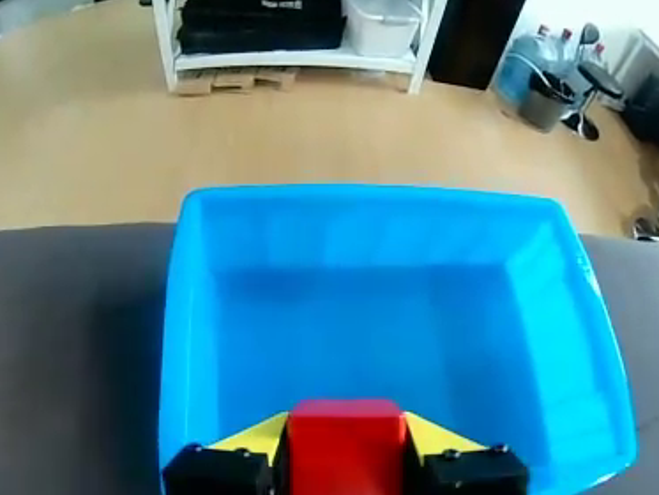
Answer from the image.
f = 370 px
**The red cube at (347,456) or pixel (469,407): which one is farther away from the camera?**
Pixel (469,407)

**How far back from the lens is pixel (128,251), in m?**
0.241 m

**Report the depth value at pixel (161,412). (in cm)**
11.9 cm

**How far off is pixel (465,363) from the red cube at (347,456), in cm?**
14.9 cm

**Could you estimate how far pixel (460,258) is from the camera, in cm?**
24.1 cm

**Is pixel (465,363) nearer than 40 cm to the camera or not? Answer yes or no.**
Yes

